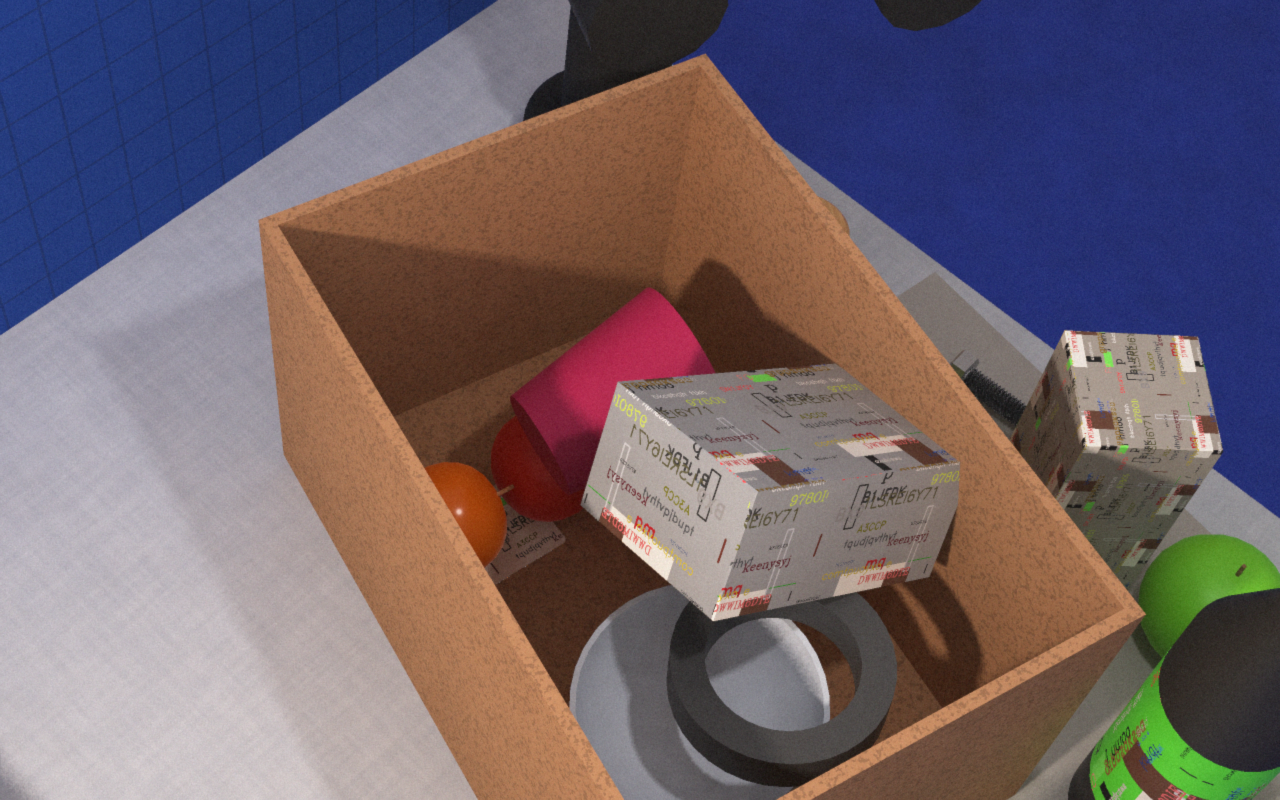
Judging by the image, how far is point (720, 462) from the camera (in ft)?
2.77

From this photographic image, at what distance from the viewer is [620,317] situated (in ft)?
3.28

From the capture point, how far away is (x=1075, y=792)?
101.6cm

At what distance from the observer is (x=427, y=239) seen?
99.1 cm

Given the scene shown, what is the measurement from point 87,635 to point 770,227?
434 mm

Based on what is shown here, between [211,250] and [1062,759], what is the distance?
0.60m

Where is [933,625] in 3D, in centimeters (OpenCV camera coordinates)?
(16.0, 12.3, 101.7)

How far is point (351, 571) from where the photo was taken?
3.459ft

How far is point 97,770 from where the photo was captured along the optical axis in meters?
0.98

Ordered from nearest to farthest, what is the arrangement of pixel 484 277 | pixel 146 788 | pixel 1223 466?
pixel 146 788
pixel 484 277
pixel 1223 466

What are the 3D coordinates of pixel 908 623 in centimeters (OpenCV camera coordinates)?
(15.0, 12.5, 104.3)

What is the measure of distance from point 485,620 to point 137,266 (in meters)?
0.45

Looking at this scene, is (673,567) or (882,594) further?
(882,594)

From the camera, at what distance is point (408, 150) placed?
1.23 meters

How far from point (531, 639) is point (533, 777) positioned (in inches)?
7.32

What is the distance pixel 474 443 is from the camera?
111.1 centimetres

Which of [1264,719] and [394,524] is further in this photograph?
[394,524]

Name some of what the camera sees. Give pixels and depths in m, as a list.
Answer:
- box [1121,438]: 0.930 m
